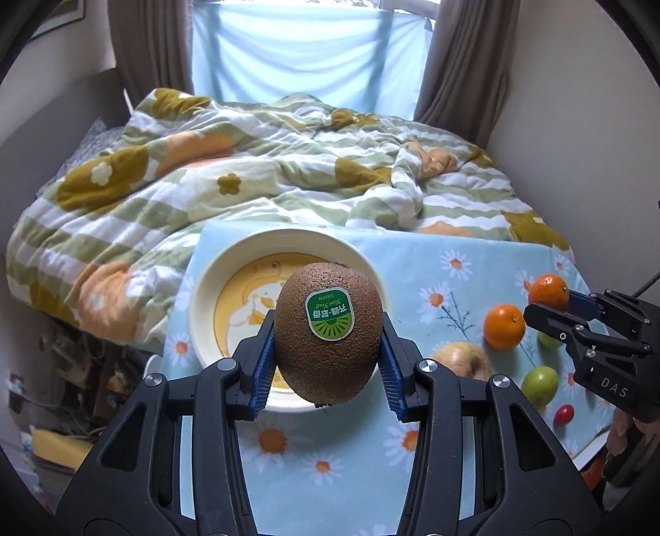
**Question:** Tell me the distance from the viewpoint to the plate @ [206, 297].
Options: 45 centimetres | 7 centimetres | 24 centimetres | 13 centimetres
**Answer:** 24 centimetres

**Question:** depth of the kiwi @ [328, 330]
Options: 22 centimetres | 9 centimetres | 6 centimetres | 14 centimetres
**Answer:** 9 centimetres

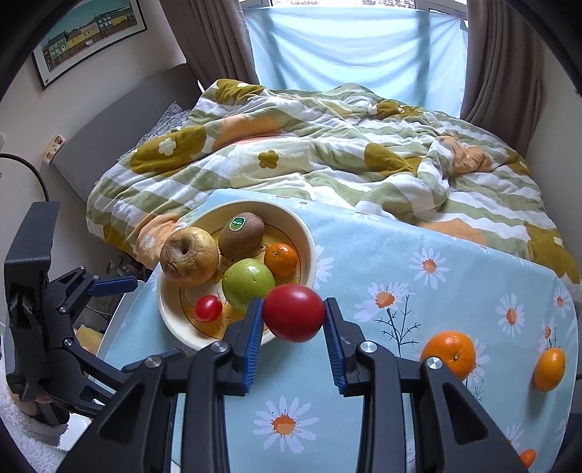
**Question:** Tell me the distance from the viewpoint to the rumpled flowered quilt @ [327, 153].
Options: 108 centimetres | 63 centimetres
**Answer:** 63 centimetres

**Question:** depth of the spot at [367, 381]
Options: 22 centimetres | 12 centimetres | 3 centimetres | 6 centimetres
**Answer:** 6 centimetres

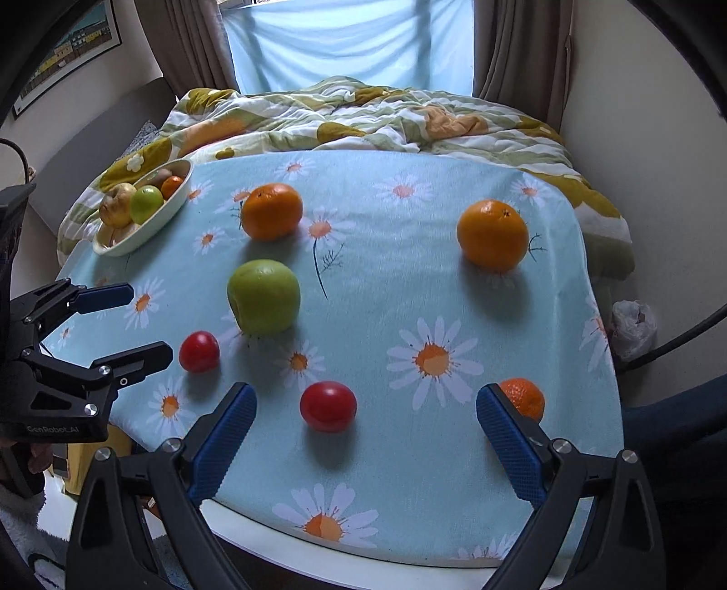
**Question:** Tell me the distance from the viewpoint to the small mandarin @ [523, 397].
Options: 13 centimetres | 44 centimetres | 7 centimetres | 24 centimetres
**Answer:** 13 centimetres

**Question:** depth of the spot at [309, 164]
Options: 32 centimetres | 69 centimetres
**Answer:** 32 centimetres

